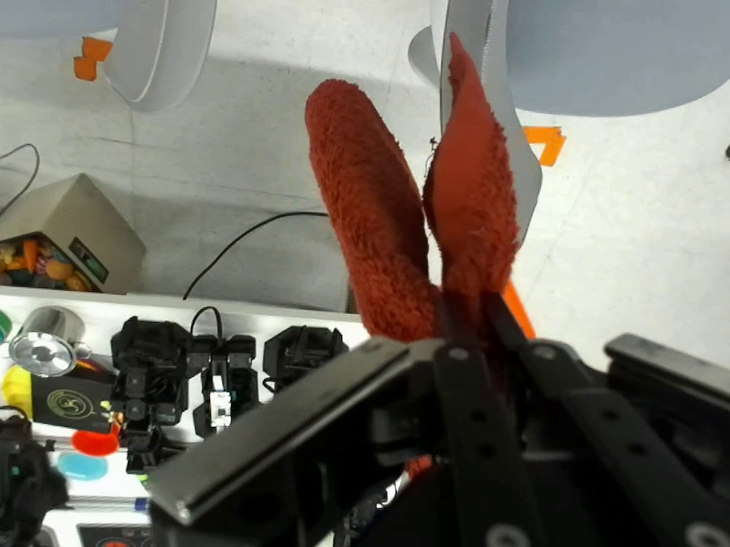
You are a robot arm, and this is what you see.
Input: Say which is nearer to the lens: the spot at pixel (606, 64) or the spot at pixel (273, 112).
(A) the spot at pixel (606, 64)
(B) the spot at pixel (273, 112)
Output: (A) the spot at pixel (606, 64)
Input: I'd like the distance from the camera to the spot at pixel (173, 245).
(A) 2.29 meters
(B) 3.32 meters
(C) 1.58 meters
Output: (C) 1.58 meters
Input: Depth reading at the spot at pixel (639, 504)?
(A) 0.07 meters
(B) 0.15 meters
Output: (A) 0.07 meters
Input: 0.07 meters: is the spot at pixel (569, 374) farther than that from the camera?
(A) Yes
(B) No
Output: (A) Yes
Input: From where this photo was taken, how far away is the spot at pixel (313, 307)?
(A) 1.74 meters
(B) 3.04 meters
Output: (A) 1.74 meters
